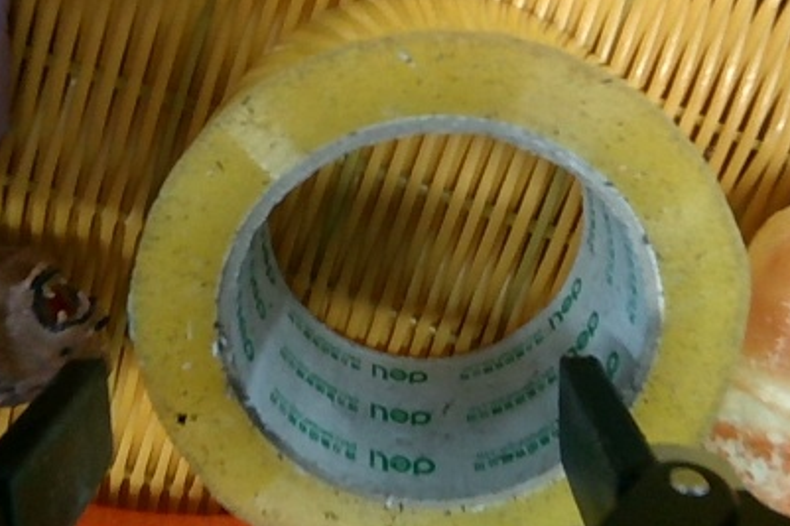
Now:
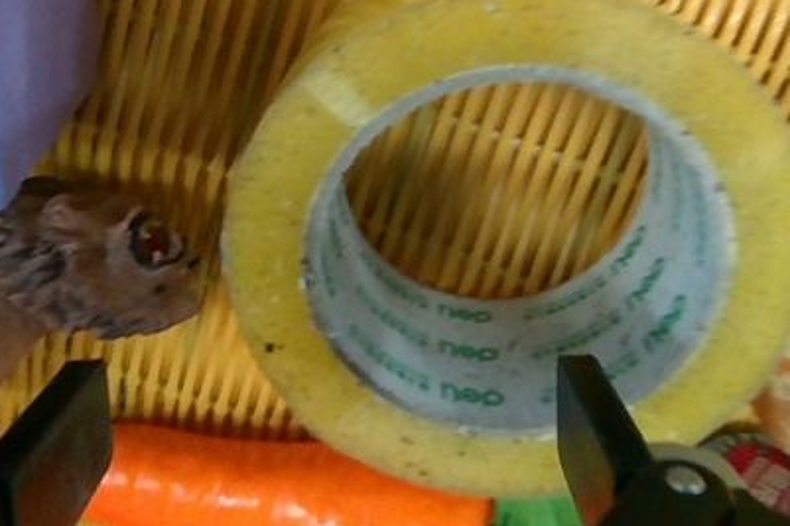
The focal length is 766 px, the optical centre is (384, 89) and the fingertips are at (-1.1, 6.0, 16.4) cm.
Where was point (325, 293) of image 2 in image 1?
[242, 358]
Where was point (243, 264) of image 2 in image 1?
[151, 330]
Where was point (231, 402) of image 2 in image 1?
[148, 472]
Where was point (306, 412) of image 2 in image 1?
[222, 488]
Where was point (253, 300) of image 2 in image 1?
[163, 367]
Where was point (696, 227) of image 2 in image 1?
[627, 281]
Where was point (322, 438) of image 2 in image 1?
[239, 515]
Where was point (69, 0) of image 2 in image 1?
out of view
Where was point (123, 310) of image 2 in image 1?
[23, 375]
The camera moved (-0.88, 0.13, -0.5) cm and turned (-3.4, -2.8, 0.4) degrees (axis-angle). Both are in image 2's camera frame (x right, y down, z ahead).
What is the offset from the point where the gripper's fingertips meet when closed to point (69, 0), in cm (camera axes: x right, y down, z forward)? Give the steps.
In image 1: out of view, so can't triangulate
Estimated depth ≈ 16.0 cm
Right of the camera = (x − centre x) × depth / focal length = (69 − 384) × 16.0 / 766 = -6.6 cm
Down from the camera = (y − centre y) × depth / focal length = (0 − 89) × 16.0 / 766 = -1.9 cm
From the fingertips = (right, down, depth) − fingertips = (-6.6, -1.9, 16.0) − (-1.1, 6.0, 16.4) = (-5.5, -7.9, -0.4) cm
Is that point where the fingertips would close? no
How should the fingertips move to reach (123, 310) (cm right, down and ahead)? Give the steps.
In image 1: (23, 375)
Lens distortion: small
Corrected for the turn = (23, 375) rotated by (3.4, 2.8, -0.4) degrees = (76, 321)
Disparity in x = 76 − 123 = -47 px
Pixels from centre = 76 − 384 = -308 px
Depth = (focal length × move right − pixels from centre × move ahead) / disparity = (766 × (-0.88) − (-308) × (-0.5)) / (-47) = (-674.08 − 154) / (-47) = -828.08 / (-47) = 17.6 cm
Right of the camera = (x − centre x) × depth / focal length = (123 − 384) × 17.6 / 766 = -6.0 cm
Down from the camera = (y − centre y) × depth / focal length = (310 − 89) × 17.6 / 766 = 5.1 cm
From the fingertips = (right, down, depth) − fingertips = (-6.0, 5.1, 17.6) − (-1.1, 6.0, 16.4) = (-4.9, -0.9, 1.2) cm
Is that point where the fingertips would close? maybe
